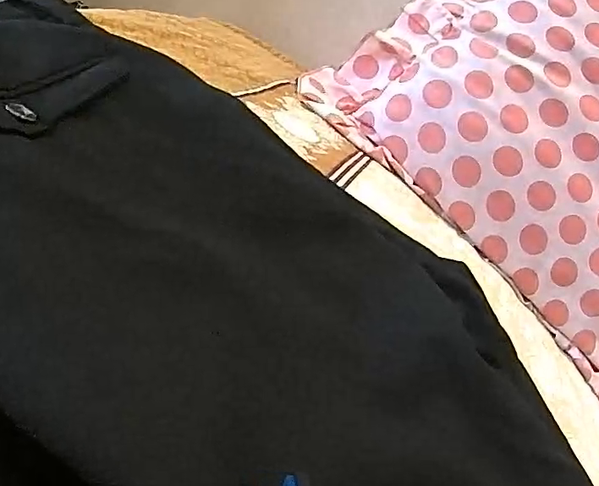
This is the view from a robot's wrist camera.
Q1. How far is the surface at (132, 436) located from the smooth black pants seen at (143, 285)?
A1. 4.8 cm

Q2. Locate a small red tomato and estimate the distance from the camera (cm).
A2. I don't see a small red tomato.

